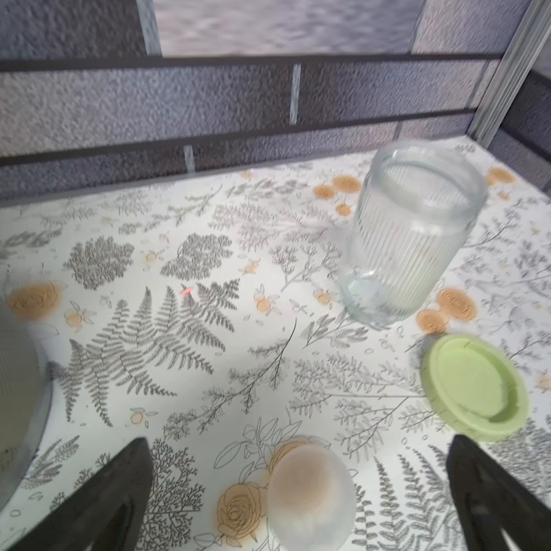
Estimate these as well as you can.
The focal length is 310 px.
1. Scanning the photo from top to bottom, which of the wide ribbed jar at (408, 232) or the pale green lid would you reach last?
the pale green lid
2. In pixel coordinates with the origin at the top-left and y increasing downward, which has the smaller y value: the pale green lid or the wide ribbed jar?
the wide ribbed jar
